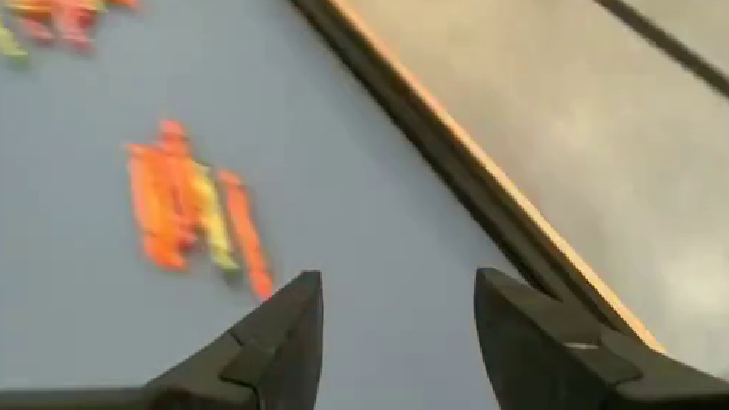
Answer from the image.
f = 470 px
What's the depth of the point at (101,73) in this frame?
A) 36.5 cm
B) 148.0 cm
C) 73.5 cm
A)

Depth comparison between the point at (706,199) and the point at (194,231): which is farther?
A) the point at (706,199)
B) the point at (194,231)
A)

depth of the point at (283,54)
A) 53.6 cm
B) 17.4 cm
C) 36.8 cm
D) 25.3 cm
C)

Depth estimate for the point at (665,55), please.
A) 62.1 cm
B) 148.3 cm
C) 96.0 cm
B)

